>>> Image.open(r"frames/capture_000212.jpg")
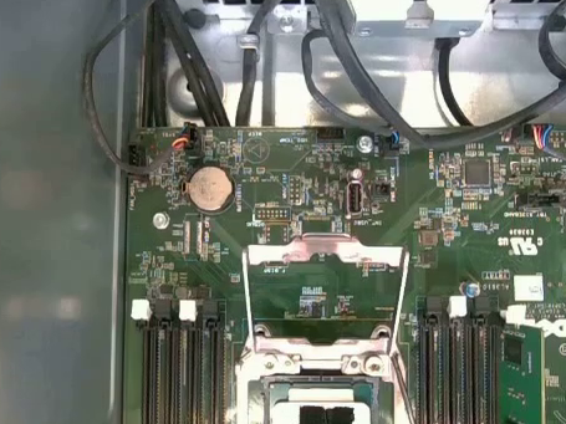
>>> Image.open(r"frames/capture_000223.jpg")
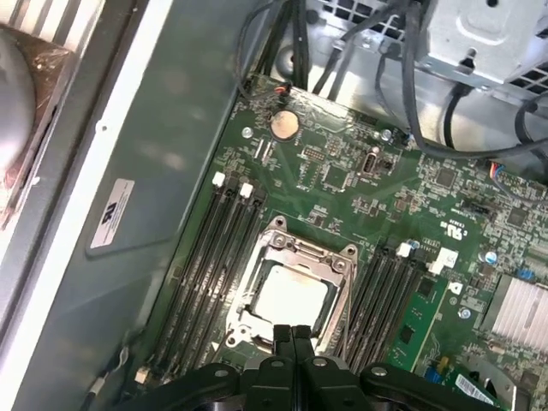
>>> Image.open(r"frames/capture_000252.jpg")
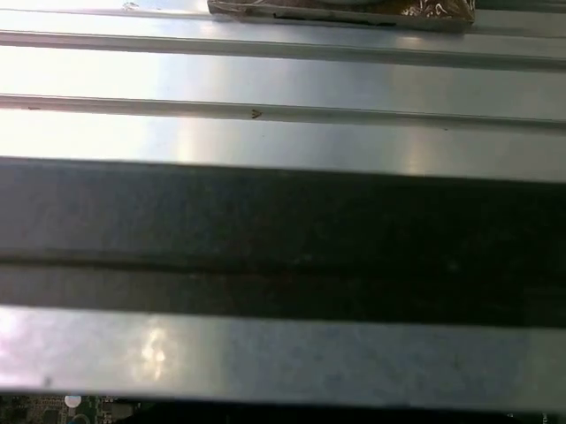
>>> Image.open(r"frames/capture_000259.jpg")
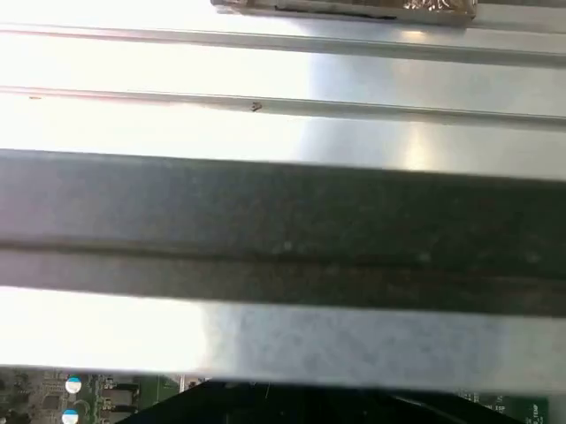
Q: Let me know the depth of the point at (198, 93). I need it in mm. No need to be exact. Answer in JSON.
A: {"estimate_mm": 211}
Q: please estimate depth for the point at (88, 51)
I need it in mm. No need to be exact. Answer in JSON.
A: {"estimate_mm": 211}
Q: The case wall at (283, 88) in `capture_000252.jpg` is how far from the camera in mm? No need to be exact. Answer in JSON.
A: {"estimate_mm": 212}
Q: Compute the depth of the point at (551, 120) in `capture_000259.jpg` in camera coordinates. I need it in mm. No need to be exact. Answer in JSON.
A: {"estimate_mm": 213}
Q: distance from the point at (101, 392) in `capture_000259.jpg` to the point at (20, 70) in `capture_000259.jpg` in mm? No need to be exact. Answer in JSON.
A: {"estimate_mm": 192}
